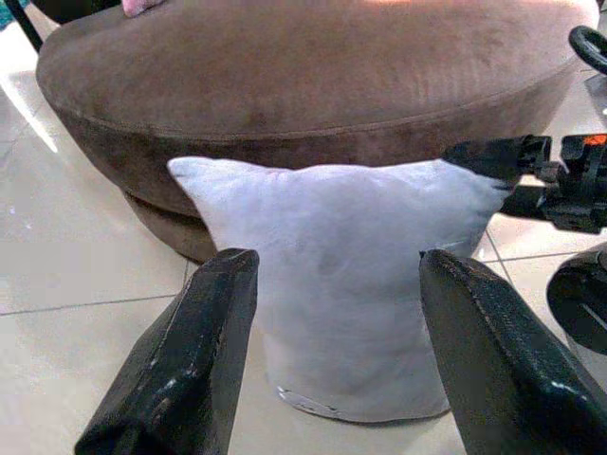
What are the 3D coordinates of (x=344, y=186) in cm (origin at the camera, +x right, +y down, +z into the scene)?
(2.7, -3.0, 28.3)

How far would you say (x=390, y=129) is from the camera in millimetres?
390

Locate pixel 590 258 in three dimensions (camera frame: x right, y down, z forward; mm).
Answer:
(263, 29, 356)

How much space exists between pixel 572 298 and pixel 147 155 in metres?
0.464

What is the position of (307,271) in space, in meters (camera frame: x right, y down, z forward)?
(0.000, 0.036, 0.316)

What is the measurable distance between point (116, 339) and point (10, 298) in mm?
254

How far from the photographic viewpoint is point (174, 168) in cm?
32.5

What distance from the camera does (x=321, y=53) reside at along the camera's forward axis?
0.390m

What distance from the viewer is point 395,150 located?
0.409 m

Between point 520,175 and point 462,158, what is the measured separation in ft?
0.132

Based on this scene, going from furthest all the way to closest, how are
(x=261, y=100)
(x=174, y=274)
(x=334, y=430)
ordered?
(x=174, y=274)
(x=334, y=430)
(x=261, y=100)

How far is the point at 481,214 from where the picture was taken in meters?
0.270

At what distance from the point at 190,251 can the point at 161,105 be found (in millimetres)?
305

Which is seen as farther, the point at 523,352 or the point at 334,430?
the point at 334,430

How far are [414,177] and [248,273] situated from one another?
0.724 ft

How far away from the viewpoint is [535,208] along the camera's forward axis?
0.275 metres

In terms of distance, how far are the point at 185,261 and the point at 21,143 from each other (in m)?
0.693

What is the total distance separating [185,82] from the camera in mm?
394

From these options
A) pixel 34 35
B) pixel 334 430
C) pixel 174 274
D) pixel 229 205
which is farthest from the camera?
pixel 34 35

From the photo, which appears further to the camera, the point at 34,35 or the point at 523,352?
the point at 34,35

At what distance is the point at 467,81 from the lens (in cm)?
38.8

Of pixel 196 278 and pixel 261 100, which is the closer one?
pixel 196 278

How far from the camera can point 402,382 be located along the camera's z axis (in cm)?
40.4
